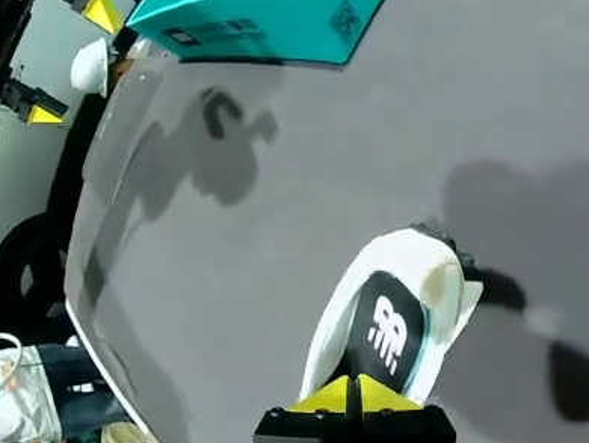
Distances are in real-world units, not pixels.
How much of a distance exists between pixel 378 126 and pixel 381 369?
0.718 ft

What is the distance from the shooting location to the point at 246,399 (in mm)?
327

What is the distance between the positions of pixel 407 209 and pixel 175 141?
1.215 feet

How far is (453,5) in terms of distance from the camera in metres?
0.27

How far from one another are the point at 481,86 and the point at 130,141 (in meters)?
0.60

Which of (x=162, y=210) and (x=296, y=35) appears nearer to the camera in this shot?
(x=296, y=35)

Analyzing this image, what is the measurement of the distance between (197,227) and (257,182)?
10.9 centimetres

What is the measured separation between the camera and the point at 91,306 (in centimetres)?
59.1

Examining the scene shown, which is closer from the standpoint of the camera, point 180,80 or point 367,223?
point 367,223

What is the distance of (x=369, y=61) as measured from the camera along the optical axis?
313mm

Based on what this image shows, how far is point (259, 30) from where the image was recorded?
319 mm

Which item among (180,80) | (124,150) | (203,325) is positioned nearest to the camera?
(203,325)

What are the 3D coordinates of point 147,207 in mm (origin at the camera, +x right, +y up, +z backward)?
(-242, 28, -487)

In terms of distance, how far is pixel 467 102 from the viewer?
0.25 metres

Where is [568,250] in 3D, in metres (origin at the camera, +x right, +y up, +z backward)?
(0.215, -0.016, -0.185)

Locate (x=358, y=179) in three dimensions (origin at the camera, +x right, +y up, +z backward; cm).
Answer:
(5.9, 4.0, -29.6)

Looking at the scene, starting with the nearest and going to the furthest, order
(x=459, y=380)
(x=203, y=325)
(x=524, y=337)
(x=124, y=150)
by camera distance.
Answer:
(x=524, y=337)
(x=459, y=380)
(x=203, y=325)
(x=124, y=150)

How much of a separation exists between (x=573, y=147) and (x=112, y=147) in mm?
782

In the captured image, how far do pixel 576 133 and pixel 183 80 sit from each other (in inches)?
22.08

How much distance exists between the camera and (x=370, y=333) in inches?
8.18

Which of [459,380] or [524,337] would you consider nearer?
[524,337]

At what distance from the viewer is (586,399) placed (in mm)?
149

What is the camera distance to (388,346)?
19.7 centimetres
